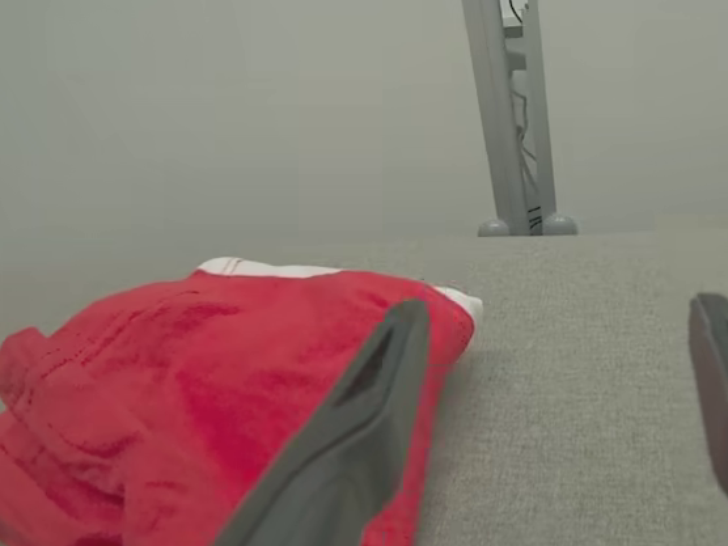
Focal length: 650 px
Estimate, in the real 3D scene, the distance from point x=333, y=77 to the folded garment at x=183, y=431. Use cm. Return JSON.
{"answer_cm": 50.9}
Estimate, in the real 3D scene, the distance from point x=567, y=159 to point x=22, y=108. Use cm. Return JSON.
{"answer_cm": 61.5}
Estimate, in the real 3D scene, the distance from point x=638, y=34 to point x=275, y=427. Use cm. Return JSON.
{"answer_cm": 50.6}
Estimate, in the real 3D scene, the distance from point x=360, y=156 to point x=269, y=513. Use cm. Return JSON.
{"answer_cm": 67.2}
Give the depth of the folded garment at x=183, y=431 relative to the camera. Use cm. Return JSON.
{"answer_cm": 24.9}
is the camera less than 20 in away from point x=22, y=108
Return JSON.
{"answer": false}
